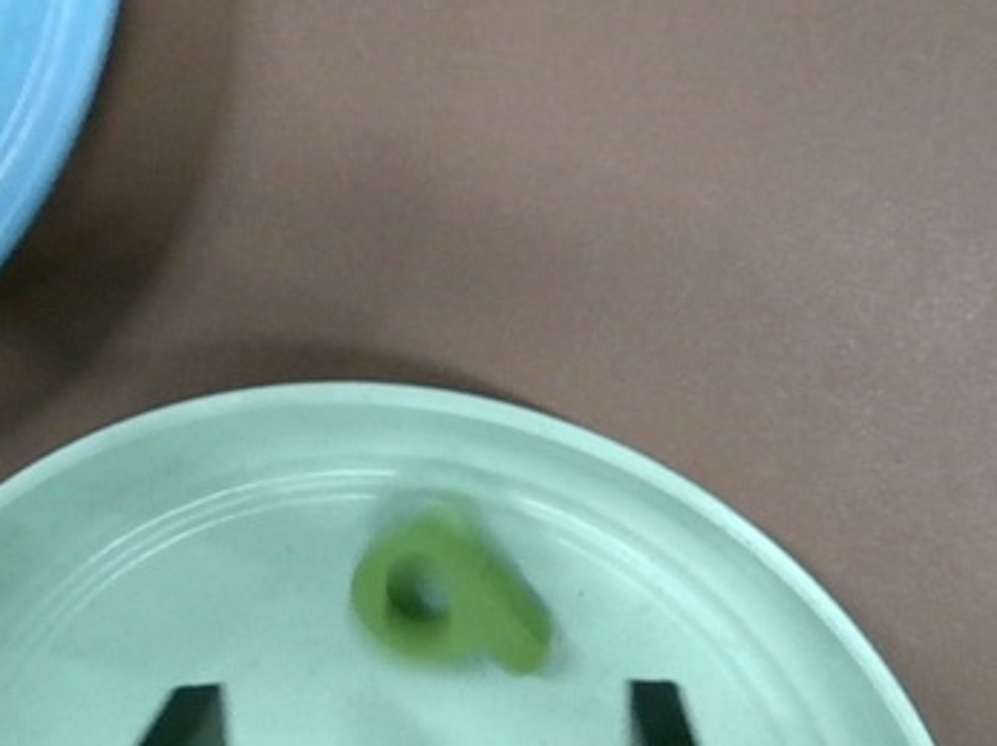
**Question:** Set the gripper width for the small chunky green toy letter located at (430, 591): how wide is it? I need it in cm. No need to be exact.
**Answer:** around 3 cm

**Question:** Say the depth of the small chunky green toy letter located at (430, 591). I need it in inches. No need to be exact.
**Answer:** around 7 in

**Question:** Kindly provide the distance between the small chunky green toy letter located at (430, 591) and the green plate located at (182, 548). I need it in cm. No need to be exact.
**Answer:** around 4 cm

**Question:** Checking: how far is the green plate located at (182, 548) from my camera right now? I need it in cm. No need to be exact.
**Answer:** around 19 cm

